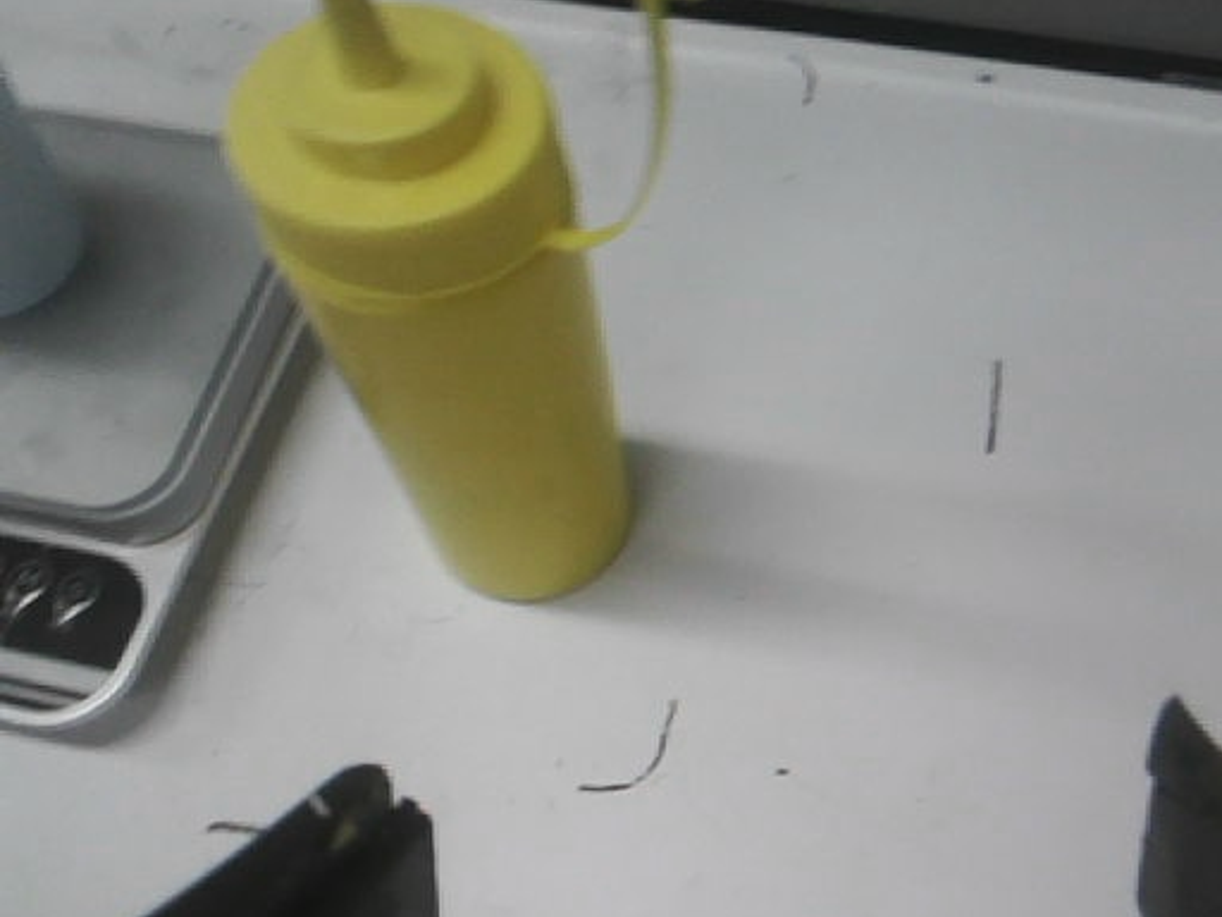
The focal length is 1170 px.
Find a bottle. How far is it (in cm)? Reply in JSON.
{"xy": [395, 151], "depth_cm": 20.9}
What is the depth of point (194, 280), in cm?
35.8
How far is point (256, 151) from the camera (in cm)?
21.6
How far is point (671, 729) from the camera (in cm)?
33.3
